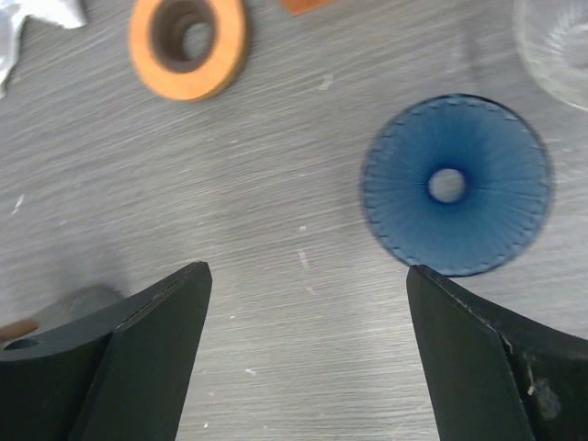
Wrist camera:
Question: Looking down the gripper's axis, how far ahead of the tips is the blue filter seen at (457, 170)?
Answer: 124 millimetres forward.

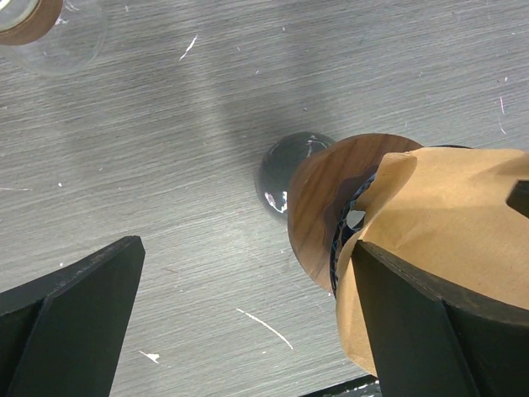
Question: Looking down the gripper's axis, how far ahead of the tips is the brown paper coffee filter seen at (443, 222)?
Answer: 12 millimetres forward.

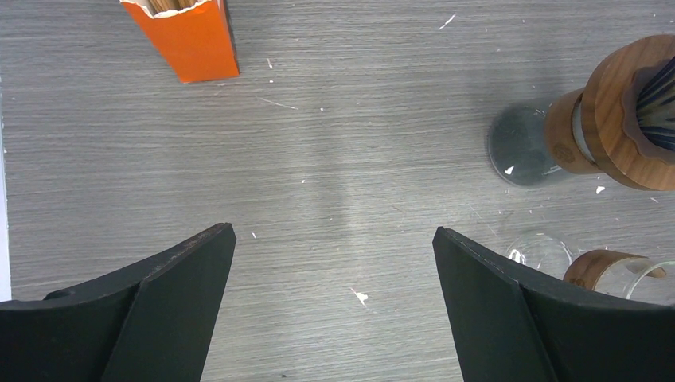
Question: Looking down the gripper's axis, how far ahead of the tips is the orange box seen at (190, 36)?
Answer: 153 millimetres forward.

